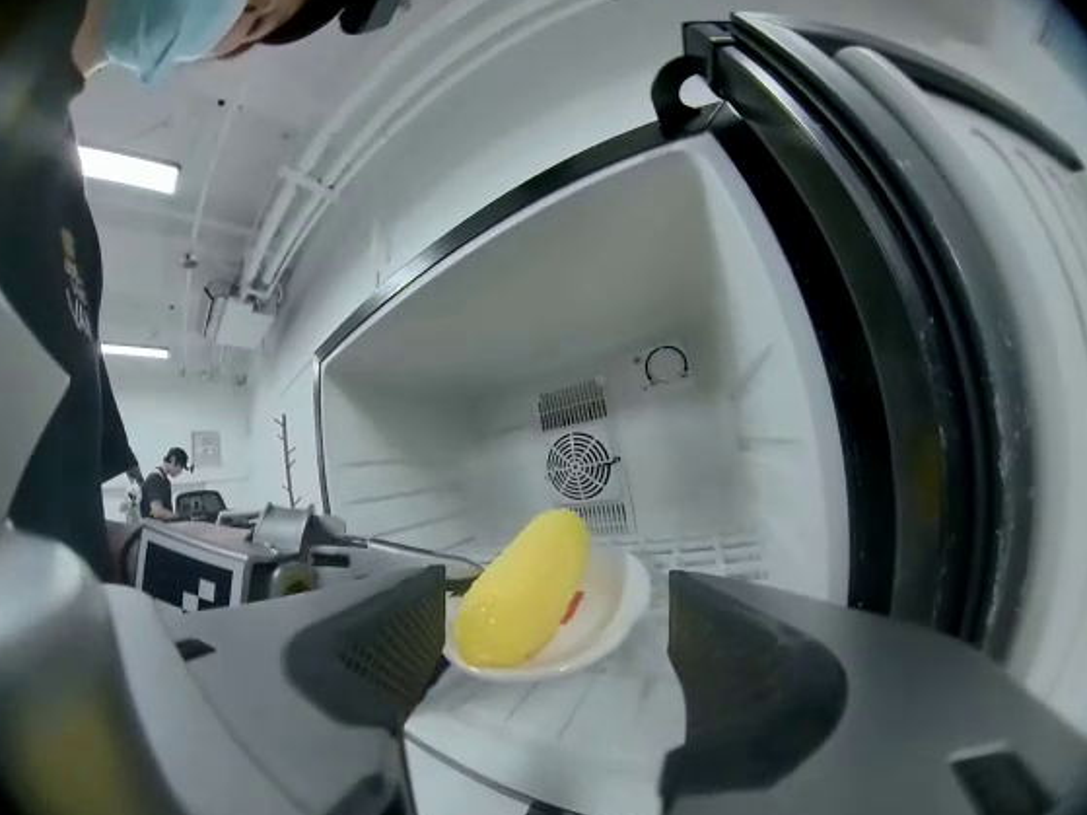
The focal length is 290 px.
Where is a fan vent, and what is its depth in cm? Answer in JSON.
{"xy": [582, 465], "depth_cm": 33.9}
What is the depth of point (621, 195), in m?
0.13
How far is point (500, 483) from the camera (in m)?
0.40
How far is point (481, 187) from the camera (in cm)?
108.0
